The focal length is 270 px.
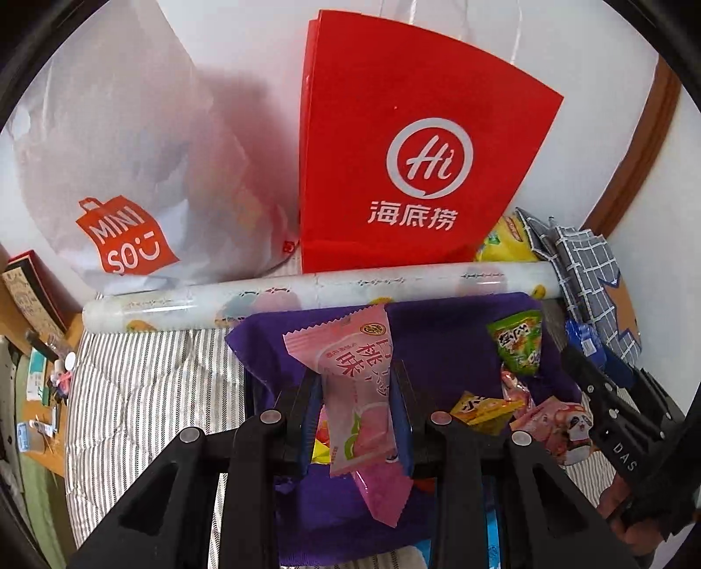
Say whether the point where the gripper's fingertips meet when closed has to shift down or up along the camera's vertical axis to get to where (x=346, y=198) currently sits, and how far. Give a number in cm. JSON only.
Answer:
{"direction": "up", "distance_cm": 12.6}

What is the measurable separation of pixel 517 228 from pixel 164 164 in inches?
18.73

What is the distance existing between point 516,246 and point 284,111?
0.371m

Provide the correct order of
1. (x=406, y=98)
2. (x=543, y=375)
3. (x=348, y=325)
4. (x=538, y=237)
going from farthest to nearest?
(x=538, y=237) > (x=543, y=375) > (x=406, y=98) > (x=348, y=325)

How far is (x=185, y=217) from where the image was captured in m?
0.169

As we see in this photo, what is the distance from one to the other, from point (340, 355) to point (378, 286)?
158 millimetres

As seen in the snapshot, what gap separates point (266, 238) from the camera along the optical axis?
268mm

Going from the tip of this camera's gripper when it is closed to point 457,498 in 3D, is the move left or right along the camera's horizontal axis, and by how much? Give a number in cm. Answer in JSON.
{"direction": "right", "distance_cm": 2.3}

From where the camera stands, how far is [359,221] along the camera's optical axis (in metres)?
0.260

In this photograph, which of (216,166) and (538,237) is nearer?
(216,166)

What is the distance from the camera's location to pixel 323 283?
24.6 cm

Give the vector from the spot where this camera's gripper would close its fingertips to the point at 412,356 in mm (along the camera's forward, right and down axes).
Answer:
(129, 57, 23)

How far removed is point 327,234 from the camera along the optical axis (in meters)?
0.268

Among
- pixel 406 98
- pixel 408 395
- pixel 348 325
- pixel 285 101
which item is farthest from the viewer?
pixel 285 101

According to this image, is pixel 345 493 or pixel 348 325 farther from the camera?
pixel 345 493

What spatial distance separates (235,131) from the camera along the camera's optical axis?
23.1 centimetres

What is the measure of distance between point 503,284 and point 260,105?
349 millimetres

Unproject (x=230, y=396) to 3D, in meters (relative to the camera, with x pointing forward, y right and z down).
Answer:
(0.212, -0.112, 0.089)

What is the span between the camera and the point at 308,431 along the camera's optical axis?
7.6 cm

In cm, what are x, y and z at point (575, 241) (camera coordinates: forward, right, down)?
(37.3, 41.2, -10.6)

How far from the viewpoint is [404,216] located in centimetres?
26.1

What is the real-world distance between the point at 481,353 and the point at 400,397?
22.5 cm

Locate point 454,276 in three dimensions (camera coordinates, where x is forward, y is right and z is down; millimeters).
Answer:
(280, 108, -23)

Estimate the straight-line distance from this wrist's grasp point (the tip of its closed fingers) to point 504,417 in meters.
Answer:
0.122

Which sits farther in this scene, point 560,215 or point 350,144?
point 560,215

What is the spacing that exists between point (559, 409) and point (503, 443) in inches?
7.72

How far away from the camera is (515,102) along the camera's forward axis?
15.7 centimetres
